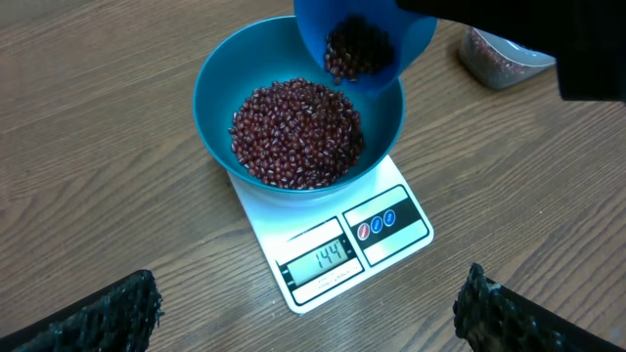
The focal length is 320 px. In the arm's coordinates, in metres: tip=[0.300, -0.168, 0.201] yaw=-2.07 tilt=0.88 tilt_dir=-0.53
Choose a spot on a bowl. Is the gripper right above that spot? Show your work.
Bowl: at (261, 57)
Where the gripper would land: (302, 309)
Gap right in the image ≈ -0.044 m
Gap up in the image ≈ 0.216 m
Image right, in the arm's axes = (cos(yaw), sin(yaw)) = (cos(-2.07), sin(-2.07)) = (-0.479, -0.878)
Image up, in the arm's axes = (-sin(yaw), cos(yaw)) = (0.878, -0.479)
Move = gap right * image right + gap up * image up = -0.044 * (-0.479, -0.878) + 0.216 * (0.878, -0.479) = (0.211, -0.065) m
New position = tip + move = (0.300, -0.168) + (0.211, -0.065) = (0.511, -0.233) m
Length of the move = sqrt(0.211^2 + (-0.065)^2) = 0.221 m
Lined up (within 0.02 m)? 0.221 >= 0.02, so no
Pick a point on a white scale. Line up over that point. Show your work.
White scale: at (334, 236)
Where the gripper would land: (302, 309)
Gap right in the image ≈ 0.028 m
Gap up in the image ≈ 0.062 m
Image right, in the arm's axes = (cos(yaw), sin(yaw)) = (cos(-2.07), sin(-2.07)) = (-0.479, -0.878)
Image up, in the arm's axes = (-sin(yaw), cos(yaw)) = (0.878, -0.479)
Move = gap right * image right + gap up * image up = 0.028 * (-0.479, -0.878) + 0.062 * (0.878, -0.479) = (0.041, -0.054) m
New position = tip + move = (0.300, -0.168) + (0.041, -0.054) = (0.341, -0.222) m
Length of the move = sqrt(0.041^2 + (-0.054)^2) = 0.068 m
Lined up before moving (within 0.02 m)? 0.068 >= 0.02, so no
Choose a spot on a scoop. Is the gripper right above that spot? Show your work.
Scoop: at (409, 27)
Where the gripper would land: (302, 309)
Gap right in the image ≈ 0.049 m
Gap up in the image ≈ 0.127 m
Image right, in the arm's axes = (cos(yaw), sin(yaw)) = (cos(-2.07), sin(-2.07)) = (-0.479, -0.878)
Image up, in the arm's axes = (-sin(yaw), cos(yaw)) = (0.878, -0.479)
Move = gap right * image right + gap up * image up = 0.049 * (-0.479, -0.878) + 0.127 * (0.878, -0.479) = (0.088, -0.104) m
New position = tip + move = (0.300, -0.168) + (0.088, -0.104) = (0.388, -0.272) m
Length of the move = sqrt(0.088^2 + (-0.104)^2) = 0.136 m
Lined up (within 0.02 m)? 0.136 >= 0.02, so no
